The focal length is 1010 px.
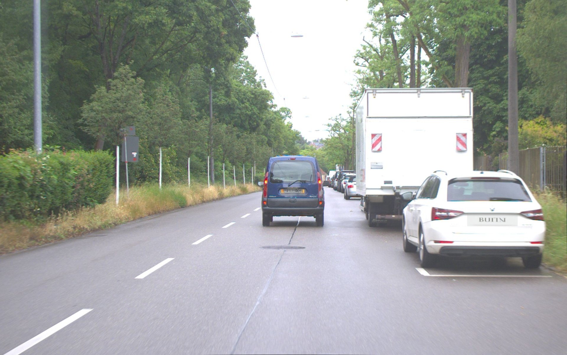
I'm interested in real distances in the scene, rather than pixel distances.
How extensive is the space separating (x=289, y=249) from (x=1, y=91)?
25.9 m

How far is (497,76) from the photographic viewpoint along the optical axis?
49509mm

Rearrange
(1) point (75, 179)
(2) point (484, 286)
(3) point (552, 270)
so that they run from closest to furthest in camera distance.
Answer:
(2) point (484, 286)
(3) point (552, 270)
(1) point (75, 179)

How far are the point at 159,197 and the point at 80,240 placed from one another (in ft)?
44.0

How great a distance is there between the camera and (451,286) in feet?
42.5

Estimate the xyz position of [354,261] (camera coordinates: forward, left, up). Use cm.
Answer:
(1650, -119, -141)

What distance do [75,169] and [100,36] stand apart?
1749 inches

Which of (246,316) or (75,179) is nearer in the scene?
(246,316)

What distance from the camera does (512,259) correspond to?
14384 mm

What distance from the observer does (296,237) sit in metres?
21.6

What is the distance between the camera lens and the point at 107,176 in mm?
27237

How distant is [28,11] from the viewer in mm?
56283

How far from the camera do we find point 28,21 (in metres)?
58.0

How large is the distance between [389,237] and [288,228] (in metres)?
3.94

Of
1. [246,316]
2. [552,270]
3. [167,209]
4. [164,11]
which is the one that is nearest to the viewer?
[246,316]

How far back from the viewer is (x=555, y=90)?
38.6 meters

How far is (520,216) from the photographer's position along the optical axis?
14313mm

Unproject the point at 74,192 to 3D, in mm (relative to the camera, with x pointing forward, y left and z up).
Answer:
(24547, 5013, -453)

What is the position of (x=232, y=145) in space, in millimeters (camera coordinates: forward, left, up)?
(68997, 3356, 1938)

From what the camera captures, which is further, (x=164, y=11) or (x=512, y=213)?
(x=164, y=11)

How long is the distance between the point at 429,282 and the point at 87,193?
545 inches

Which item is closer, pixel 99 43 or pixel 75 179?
pixel 75 179

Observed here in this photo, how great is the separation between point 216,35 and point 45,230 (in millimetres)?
35104
